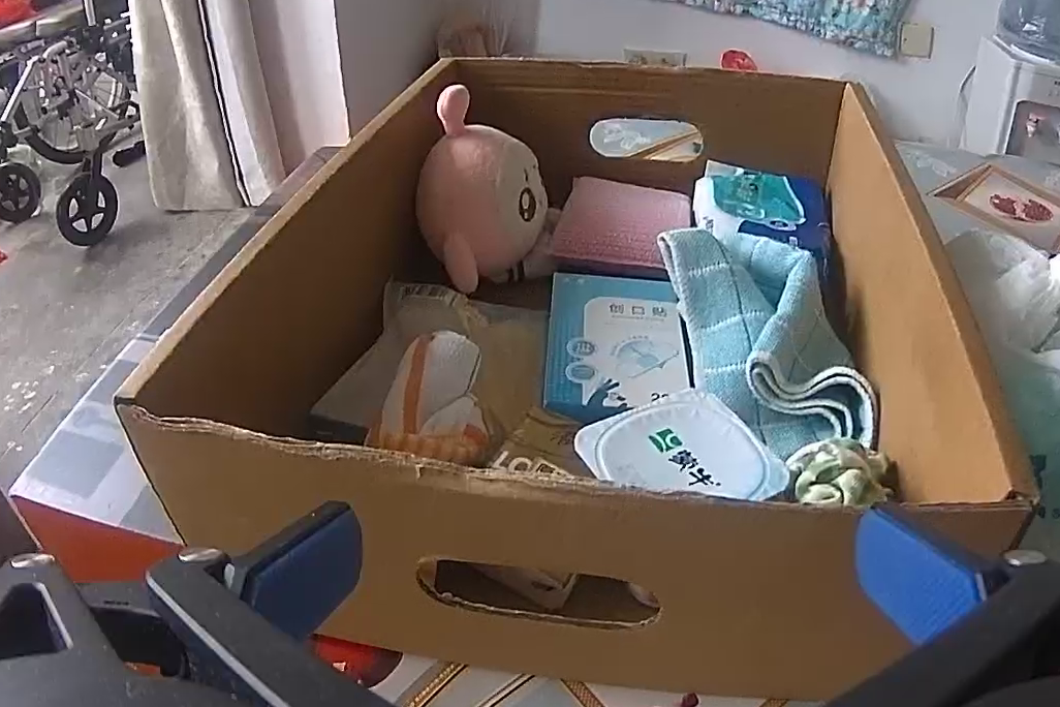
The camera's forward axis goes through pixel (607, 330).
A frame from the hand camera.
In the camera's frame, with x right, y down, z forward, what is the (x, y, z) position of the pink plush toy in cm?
(-7.2, -6.5, 41.8)
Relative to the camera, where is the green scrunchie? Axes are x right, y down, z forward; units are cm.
(7.9, 4.8, 25.5)
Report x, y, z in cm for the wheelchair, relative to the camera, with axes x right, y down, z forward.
(-116.9, -51.4, 122.2)
